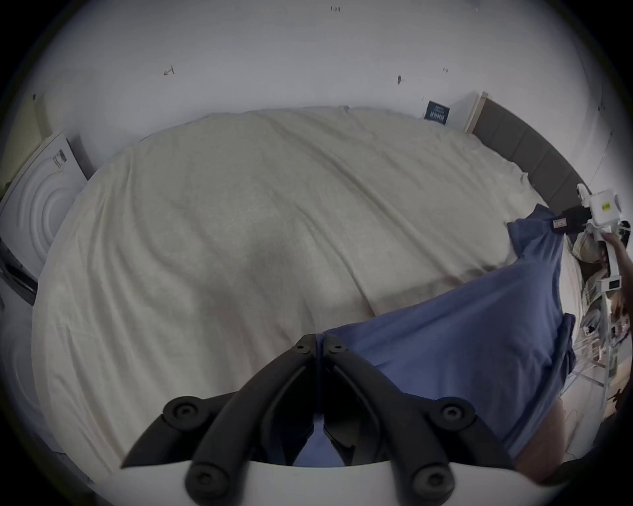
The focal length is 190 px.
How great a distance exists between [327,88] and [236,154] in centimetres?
59.0

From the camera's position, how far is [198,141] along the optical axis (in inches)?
14.54

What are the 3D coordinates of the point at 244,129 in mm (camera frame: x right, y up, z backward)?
(-192, 330, -403)

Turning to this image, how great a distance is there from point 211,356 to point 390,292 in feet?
0.632

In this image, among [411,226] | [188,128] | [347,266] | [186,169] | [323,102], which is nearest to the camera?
[347,266]

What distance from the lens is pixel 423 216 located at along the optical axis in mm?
258

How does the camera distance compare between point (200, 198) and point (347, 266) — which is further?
point (200, 198)

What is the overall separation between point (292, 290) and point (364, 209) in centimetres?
15.1

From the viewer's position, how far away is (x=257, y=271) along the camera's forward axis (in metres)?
0.191

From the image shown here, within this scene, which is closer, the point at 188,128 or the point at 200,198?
the point at 200,198

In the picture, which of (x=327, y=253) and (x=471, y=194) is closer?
(x=327, y=253)

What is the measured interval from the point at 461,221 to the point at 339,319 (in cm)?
28.2

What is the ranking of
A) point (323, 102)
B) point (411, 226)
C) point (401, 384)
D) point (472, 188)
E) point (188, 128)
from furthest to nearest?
point (323, 102), point (188, 128), point (472, 188), point (411, 226), point (401, 384)

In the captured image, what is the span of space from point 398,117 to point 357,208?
26.03 inches

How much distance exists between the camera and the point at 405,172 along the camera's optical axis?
1.070 feet

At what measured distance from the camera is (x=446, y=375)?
5.44 inches

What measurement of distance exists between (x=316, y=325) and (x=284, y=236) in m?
0.108

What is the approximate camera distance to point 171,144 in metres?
0.377

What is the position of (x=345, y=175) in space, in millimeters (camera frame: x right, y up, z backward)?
(48, 133, -297)

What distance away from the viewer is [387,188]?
0.287 m

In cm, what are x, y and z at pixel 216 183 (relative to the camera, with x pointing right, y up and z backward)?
(-16.4, 11.5, -26.6)

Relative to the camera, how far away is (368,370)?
6.6cm

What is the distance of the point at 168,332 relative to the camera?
0.144 metres
